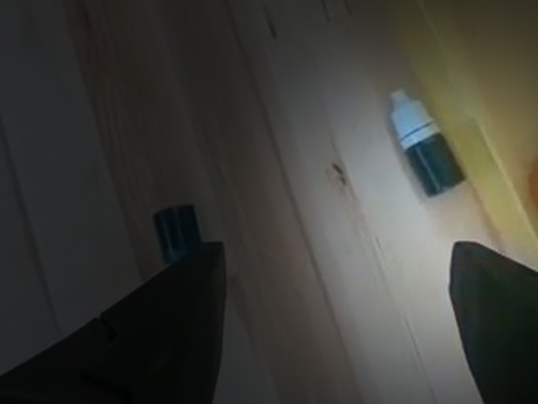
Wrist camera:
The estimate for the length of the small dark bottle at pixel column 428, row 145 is 49 millimeters.
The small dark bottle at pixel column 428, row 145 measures 18 millimeters across.
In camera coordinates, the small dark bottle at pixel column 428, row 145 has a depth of 251 millimeters.
